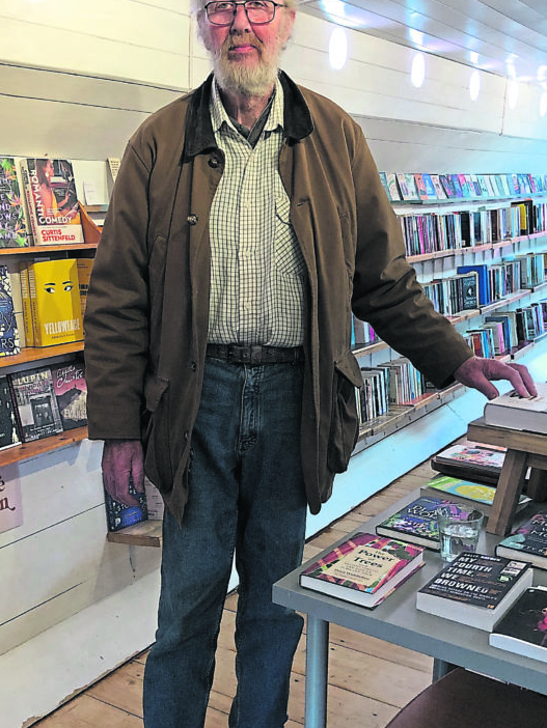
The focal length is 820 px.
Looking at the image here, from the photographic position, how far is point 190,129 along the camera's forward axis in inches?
65.5

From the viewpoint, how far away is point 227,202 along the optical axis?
1.64 metres

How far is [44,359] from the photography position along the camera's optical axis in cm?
258

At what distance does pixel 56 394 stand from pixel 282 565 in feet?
3.51

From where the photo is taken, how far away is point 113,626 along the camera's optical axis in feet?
8.70

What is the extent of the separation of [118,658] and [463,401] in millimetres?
3380

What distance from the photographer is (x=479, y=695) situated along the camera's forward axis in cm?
154

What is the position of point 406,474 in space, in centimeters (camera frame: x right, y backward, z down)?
(72, -453, 60)

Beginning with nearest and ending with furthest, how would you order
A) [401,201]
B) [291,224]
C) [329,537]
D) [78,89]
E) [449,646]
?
[449,646] → [291,224] → [78,89] → [329,537] → [401,201]

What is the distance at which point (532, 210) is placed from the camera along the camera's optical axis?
6.30 metres

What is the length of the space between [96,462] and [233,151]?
1.40 metres

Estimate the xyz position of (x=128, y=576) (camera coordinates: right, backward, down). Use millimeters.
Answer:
(-504, -2825, 736)

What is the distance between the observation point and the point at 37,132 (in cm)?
237

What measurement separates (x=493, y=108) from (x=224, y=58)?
3.88m

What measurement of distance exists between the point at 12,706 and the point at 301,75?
8.08 feet

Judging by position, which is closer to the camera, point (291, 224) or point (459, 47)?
point (291, 224)

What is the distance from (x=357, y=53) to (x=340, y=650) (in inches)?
96.6

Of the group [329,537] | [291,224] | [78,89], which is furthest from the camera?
[329,537]

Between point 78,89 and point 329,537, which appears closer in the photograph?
point 78,89

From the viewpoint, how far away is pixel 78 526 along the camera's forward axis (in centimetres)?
267

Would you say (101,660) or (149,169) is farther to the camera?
(101,660)

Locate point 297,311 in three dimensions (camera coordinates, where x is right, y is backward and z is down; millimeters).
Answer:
(48, -1666, -106)

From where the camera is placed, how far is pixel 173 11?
2.53 m
